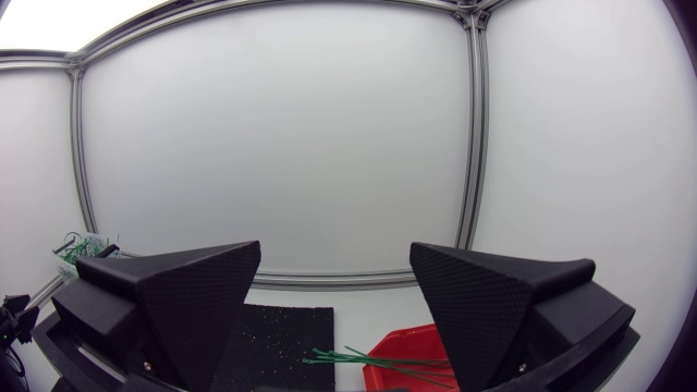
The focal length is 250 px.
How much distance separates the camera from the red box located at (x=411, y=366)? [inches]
14.2in.
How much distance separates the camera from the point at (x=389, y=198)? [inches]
24.5in.
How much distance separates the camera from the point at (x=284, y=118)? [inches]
22.3in.
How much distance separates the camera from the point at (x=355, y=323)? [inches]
20.0in.
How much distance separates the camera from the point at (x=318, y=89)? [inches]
21.7in.
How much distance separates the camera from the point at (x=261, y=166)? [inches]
23.4in.
